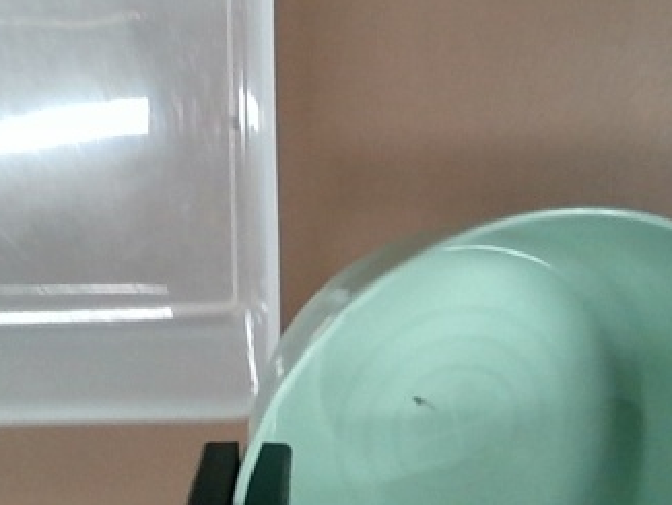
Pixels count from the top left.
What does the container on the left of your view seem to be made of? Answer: It seems to be made of clear plastic.
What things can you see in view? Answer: I can see a green bowl, a clear container and my dark gripper fingers over a brown surface.
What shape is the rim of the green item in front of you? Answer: Its rim is round.
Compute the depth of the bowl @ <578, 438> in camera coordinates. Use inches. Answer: The bowl @ <578, 438> sits 7.6 inches from the camera.
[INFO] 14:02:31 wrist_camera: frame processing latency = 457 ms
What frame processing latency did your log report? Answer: 457 ms
